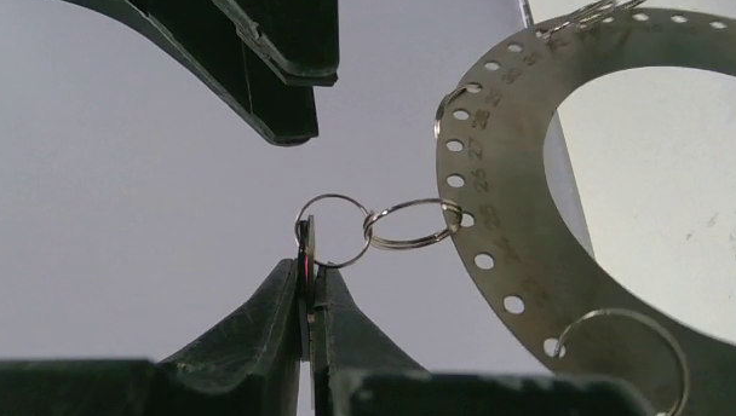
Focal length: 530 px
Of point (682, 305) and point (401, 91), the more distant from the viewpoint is point (401, 91).
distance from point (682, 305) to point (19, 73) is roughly 33.9 in
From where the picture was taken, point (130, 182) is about 25.9 in away.
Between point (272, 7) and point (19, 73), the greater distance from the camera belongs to point (19, 73).
